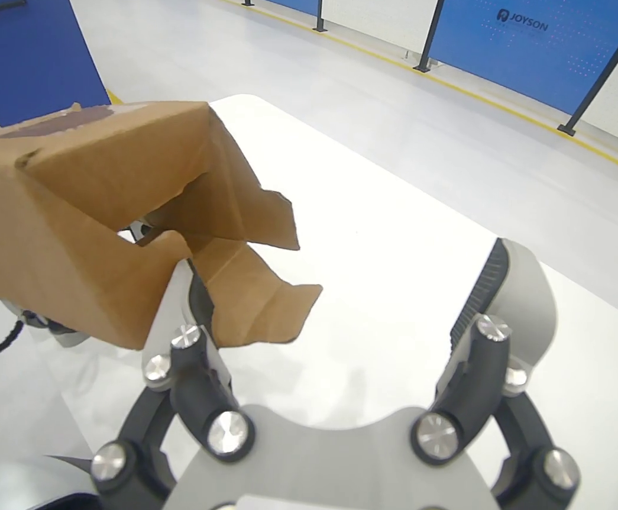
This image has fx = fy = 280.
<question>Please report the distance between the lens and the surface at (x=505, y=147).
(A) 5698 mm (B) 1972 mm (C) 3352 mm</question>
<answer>(B)</answer>
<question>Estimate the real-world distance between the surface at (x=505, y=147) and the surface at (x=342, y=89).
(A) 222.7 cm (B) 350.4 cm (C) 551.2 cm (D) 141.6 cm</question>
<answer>(D)</answer>
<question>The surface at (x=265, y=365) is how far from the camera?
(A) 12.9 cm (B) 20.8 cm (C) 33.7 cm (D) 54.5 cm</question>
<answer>(C)</answer>
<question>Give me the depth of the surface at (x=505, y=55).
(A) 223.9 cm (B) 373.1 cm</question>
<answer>(A)</answer>
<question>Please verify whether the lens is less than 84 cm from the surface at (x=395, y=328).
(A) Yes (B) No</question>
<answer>(A)</answer>
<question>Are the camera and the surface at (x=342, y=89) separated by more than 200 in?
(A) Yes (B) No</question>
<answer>(B)</answer>
